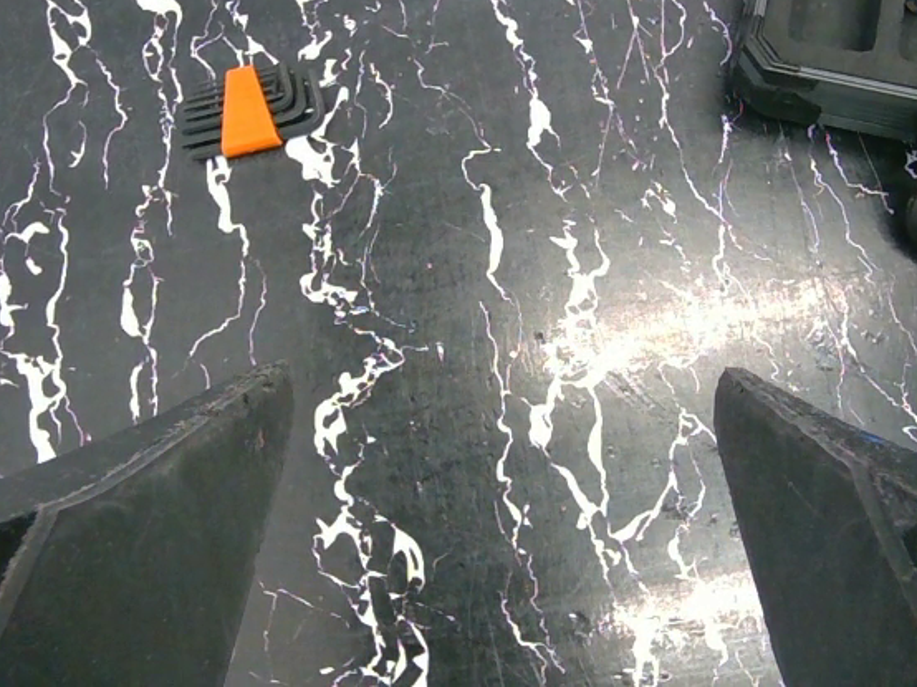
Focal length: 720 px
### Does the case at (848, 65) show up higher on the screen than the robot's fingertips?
Yes.

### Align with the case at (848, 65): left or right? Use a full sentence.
For alignment with the case, the direction of travel is right.

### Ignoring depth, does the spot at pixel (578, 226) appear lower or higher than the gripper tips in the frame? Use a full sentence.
In the frame, the spot at pixel (578, 226) appears higher than the gripper tips.

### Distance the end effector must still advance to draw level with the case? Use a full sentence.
The axial distance from the jaws to the case is 21.2 centimeters.

